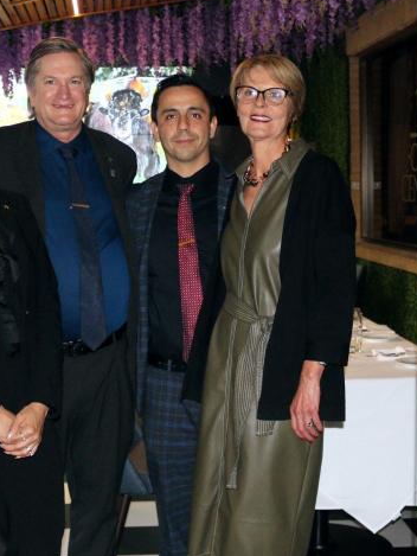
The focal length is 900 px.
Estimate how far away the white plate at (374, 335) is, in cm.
393.0
